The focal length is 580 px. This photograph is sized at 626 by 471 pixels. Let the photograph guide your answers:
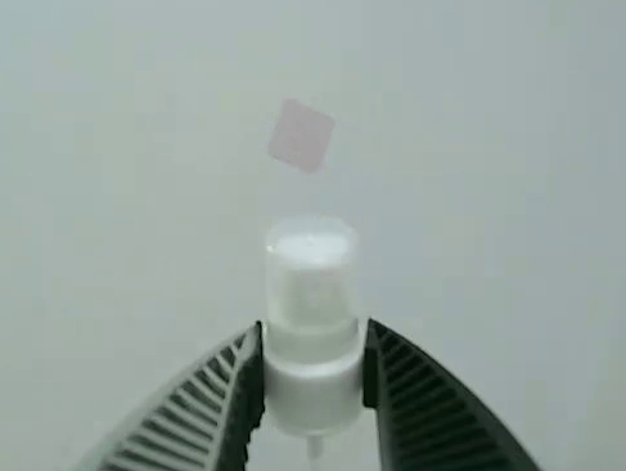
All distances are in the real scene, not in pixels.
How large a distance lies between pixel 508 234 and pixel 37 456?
0.499 metres

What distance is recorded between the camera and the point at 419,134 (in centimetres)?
55.1

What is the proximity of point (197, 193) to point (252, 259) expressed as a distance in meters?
0.080

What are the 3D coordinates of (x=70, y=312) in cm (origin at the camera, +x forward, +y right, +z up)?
(52.7, -21.6, -6.8)

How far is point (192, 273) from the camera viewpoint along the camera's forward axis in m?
0.549

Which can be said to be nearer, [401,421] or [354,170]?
[401,421]

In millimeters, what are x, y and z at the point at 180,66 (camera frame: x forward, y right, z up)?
(497, -111, 143)

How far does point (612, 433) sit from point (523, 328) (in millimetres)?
178

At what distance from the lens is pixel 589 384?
663 mm

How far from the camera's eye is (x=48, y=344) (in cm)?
52.8

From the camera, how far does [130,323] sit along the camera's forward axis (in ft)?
1.790

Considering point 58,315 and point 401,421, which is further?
point 58,315

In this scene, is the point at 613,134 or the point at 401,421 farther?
the point at 613,134

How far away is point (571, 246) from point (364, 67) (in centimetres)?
29.2

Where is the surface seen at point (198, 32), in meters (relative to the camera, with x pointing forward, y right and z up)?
(0.494, -0.096, 0.170)

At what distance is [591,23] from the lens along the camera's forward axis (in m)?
0.541

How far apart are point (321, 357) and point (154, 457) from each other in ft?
0.143

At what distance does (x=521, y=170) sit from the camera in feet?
1.886

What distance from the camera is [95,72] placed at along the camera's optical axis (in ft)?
1.582

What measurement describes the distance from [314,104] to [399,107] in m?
0.081

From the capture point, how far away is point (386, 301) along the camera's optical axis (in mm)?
587
